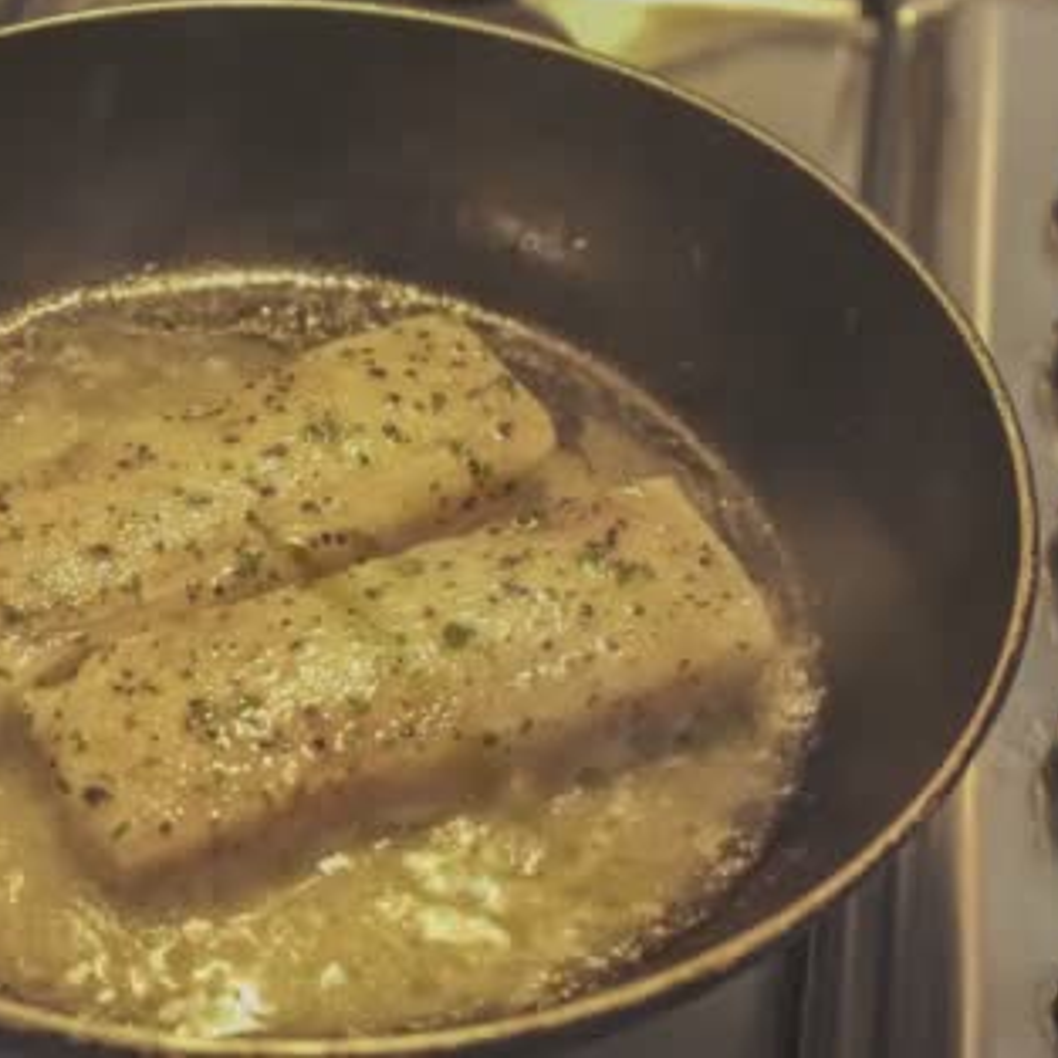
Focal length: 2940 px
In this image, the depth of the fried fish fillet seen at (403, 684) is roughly 50.8 centimetres.
